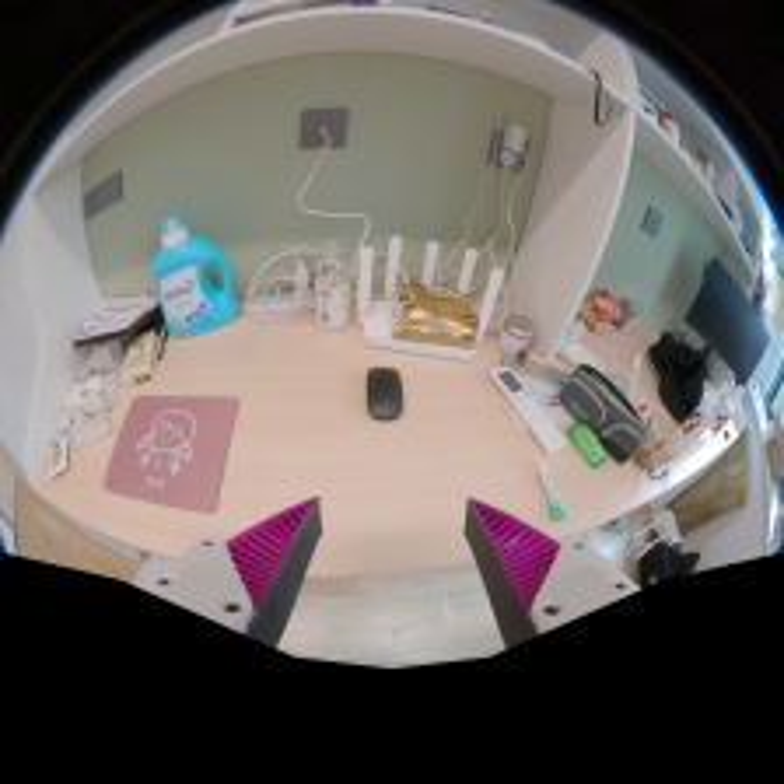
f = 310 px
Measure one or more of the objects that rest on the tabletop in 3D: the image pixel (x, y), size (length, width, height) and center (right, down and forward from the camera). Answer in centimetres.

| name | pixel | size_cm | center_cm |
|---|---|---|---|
| white and green tube | [554, 498] | [9.2, 2.5, 1.8] | [24.1, 15.6, 40.7] |
| black computer mouse | [383, 383] | [9.3, 5.1, 2.5] | [-1.3, 0.4, 50.4] |

